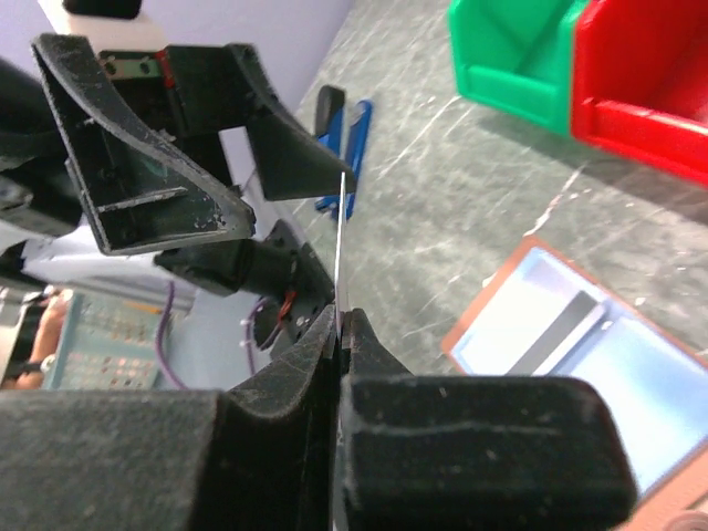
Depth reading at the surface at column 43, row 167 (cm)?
25.5
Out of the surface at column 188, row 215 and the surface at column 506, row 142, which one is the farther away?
surface at column 506, row 142
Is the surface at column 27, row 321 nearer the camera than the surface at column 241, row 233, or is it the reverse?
surface at column 241, row 233
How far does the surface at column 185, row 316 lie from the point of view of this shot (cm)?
82.3
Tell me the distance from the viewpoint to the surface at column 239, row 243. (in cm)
46.0
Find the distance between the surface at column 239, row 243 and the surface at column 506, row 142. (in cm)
28.1
